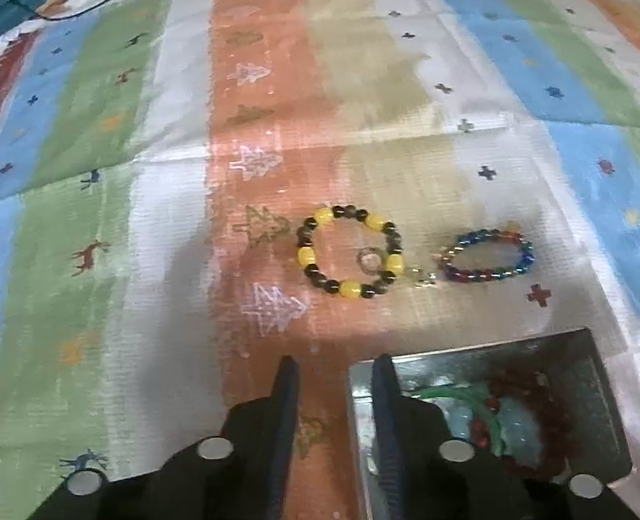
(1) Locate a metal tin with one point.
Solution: column 593, row 364
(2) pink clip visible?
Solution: nope
